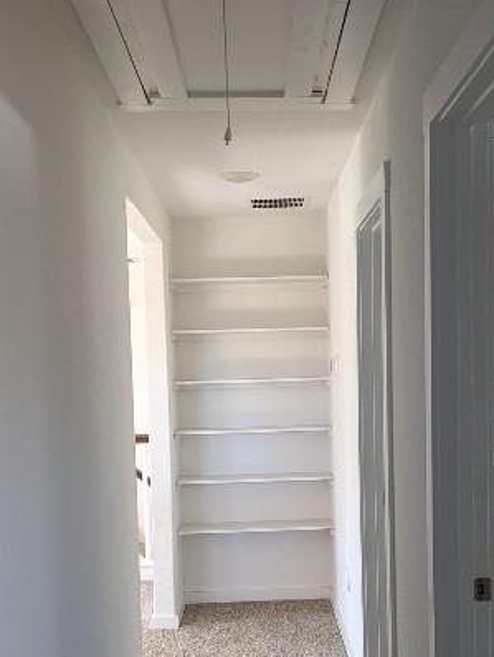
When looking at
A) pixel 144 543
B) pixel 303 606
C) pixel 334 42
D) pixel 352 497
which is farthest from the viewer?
pixel 144 543

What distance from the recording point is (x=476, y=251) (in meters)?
2.18

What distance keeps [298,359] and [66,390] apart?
139 inches

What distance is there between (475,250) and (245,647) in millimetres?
3364

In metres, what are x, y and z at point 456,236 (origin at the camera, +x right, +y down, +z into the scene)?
(0.50, -0.22, 2.19)

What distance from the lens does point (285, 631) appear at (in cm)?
519

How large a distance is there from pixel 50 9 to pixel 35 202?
0.54m

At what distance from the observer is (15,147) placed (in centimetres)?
219

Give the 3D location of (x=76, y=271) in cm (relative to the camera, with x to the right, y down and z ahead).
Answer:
(-51, -16, 283)

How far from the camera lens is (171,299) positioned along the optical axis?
235 inches

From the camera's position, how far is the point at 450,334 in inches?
86.0

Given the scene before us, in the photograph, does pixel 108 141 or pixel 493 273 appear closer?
pixel 493 273

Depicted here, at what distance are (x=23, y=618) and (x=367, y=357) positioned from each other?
2.39m

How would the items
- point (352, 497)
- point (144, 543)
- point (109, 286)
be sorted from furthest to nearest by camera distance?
1. point (144, 543)
2. point (352, 497)
3. point (109, 286)

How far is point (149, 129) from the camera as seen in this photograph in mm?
3805

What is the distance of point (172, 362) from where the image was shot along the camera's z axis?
590 centimetres

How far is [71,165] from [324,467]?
3.67 m

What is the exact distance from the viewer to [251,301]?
19.9 feet

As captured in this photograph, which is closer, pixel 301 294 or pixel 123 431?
pixel 123 431

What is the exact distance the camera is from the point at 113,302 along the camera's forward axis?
139 inches

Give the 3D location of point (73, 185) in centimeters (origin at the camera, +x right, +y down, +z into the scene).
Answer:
(-51, -42, 284)

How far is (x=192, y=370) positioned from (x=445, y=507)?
13.0 ft

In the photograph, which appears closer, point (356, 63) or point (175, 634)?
point (356, 63)
